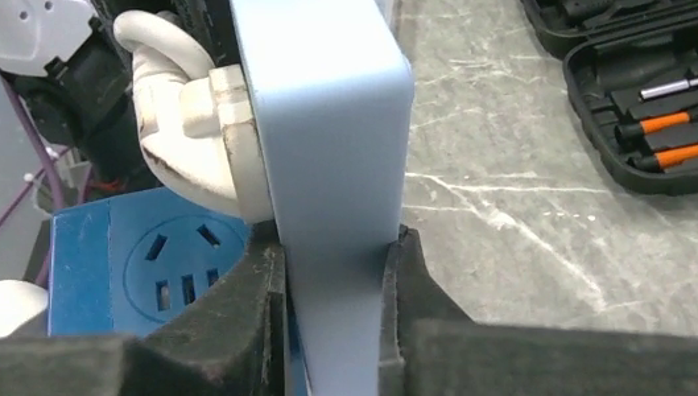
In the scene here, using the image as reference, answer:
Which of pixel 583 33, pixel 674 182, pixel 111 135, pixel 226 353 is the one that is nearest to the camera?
pixel 226 353

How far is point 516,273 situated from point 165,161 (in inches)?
12.27

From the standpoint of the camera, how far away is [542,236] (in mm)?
392

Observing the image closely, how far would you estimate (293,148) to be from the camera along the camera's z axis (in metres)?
0.10

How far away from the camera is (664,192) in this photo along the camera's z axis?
37.4 cm

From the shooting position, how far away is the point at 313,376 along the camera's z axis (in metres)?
0.15

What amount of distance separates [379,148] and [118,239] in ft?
0.30

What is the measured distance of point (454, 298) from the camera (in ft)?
0.31

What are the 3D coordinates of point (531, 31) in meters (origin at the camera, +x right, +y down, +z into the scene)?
(0.168, -0.153, 0.511)

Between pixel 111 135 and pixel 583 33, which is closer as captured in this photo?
pixel 583 33

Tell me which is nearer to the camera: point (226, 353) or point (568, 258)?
point (226, 353)

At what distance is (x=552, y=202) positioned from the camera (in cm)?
40.6

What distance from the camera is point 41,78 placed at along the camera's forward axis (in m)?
0.42

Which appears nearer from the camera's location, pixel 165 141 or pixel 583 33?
pixel 165 141

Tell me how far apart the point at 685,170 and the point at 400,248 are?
1.033 feet

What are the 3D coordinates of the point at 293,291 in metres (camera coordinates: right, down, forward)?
(-0.012, 0.020, 0.126)

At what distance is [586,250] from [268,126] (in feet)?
1.10

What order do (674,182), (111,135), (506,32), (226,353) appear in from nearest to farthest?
1. (226,353)
2. (674,182)
3. (111,135)
4. (506,32)

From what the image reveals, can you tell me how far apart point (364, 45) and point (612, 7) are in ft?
1.49

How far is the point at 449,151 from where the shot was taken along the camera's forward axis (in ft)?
1.50

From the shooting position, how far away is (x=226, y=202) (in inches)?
4.40

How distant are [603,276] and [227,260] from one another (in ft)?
0.95

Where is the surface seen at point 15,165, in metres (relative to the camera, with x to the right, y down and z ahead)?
(-0.340, -0.034, 0.592)
